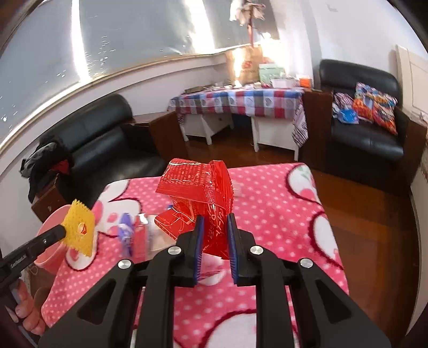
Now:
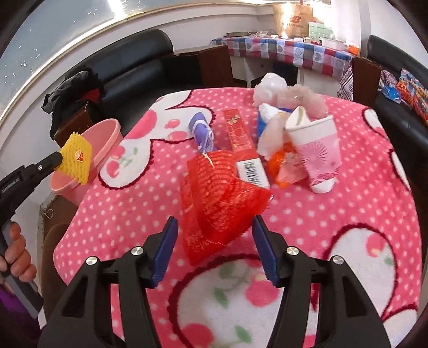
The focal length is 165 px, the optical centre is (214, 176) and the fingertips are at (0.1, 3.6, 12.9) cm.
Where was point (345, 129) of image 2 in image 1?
[258, 207]
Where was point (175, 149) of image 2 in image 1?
[112, 243]
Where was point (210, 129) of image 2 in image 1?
[128, 231]
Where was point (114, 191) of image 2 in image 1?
[76, 272]
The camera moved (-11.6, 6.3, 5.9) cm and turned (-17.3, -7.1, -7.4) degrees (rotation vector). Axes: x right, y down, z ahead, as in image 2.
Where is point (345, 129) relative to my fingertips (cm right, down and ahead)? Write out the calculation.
In image 1: (258, 207)
Lens distortion: too large to triangulate
Depth ≈ 20.7 cm
Right of the camera ≈ 22.2 cm
Down from the camera ≈ -8.0 cm
From the fingertips = (right, down, depth) - fingertips = (22.2, -8.0, 20.7) - (0.1, 3.6, 12.9) = (22.1, -11.6, 7.8) cm
Between the fingers? no
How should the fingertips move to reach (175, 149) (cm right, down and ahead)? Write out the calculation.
In image 1: (112, 243)
Lens distortion: too large to triangulate
Depth ≈ 24.8 cm
Right of the camera = (x - centre x) * depth / focal length = (175 - 214) * 24.8 / 165 = -5.9 cm
Down from the camera = (y - centre y) * depth / focal length = (149 - 176) * 24.8 / 165 = -4.1 cm
From the fingertips = (right, down, depth) - fingertips = (-5.9, -4.1, 24.8) - (0.1, 3.6, 12.9) = (-6.0, -7.7, 11.9) cm
Between the fingers? no
